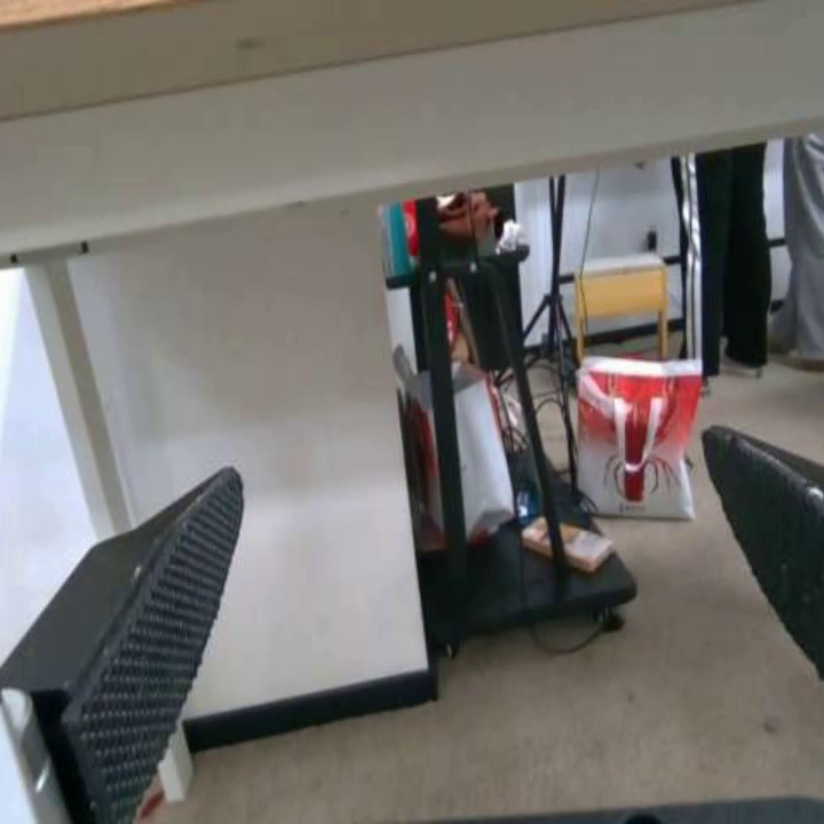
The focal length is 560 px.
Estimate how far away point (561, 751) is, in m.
0.89
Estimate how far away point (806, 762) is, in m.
0.81
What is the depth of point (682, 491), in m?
1.40
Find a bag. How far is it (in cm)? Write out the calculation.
Position in the image: (638, 404)
Edges: (578, 436), (687, 439)
Apparent size = √((687 − 578)² + (439 − 436)²) = 109 px
Real size ≈ 26.2 cm
Depth = focal length × real size ÷ apparent size = 560 × 26.2 ÷ 109 = 134.6 cm
